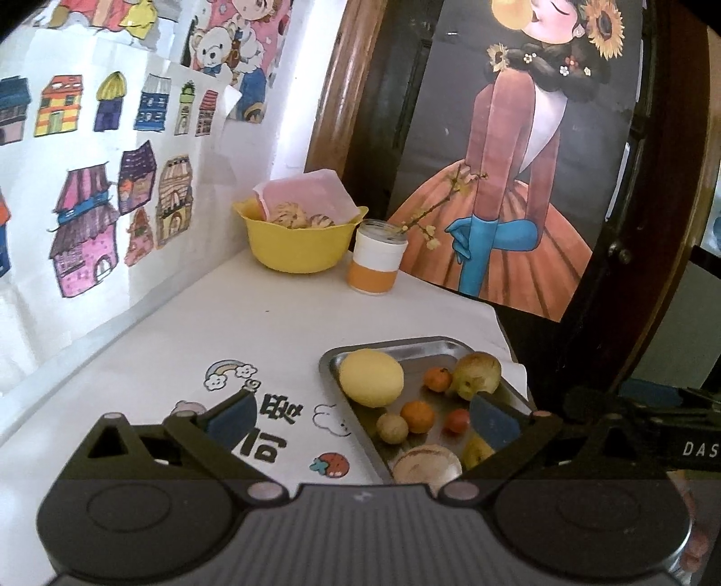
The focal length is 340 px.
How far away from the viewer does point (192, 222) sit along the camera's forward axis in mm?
386

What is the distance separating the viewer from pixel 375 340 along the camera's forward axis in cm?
42.4

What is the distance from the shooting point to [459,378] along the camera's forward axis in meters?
0.33

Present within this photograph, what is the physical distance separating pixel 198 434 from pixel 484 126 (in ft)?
2.82

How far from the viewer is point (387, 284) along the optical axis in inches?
21.19

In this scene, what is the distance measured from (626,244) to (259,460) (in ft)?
3.38

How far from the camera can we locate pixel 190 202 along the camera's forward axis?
14.40 inches

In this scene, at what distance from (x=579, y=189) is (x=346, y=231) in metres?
0.68

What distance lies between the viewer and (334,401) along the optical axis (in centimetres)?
31.2

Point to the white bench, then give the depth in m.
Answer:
(280, 325), 0.402 m

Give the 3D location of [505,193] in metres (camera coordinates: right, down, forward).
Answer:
(0.364, -0.303, 0.759)

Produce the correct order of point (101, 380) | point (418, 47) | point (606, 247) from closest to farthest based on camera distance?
point (101, 380)
point (418, 47)
point (606, 247)

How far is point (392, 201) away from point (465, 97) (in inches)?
13.22

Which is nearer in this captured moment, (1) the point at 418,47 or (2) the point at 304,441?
(2) the point at 304,441

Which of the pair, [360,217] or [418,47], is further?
[418,47]

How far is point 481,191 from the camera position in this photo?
30.19 inches

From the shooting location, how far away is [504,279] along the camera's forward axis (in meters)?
0.86

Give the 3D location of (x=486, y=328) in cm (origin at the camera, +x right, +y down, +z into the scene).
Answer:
(20.8, 2.7, 53.5)
